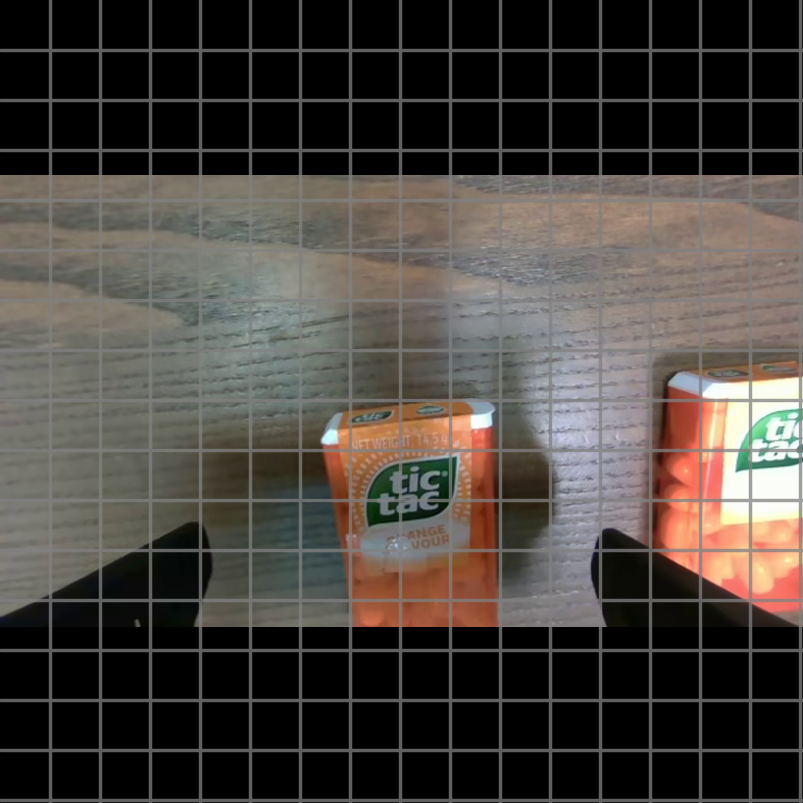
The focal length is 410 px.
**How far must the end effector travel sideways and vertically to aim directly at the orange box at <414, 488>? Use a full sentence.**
For the TCP to aim directly at the orange box at <414, 488>, the required in-plane correction is 0.4 cm right and 1.6 cm up.

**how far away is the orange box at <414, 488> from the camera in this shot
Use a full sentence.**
The distance between the lens and the orange box at <414, 488> is 9.3 cm.

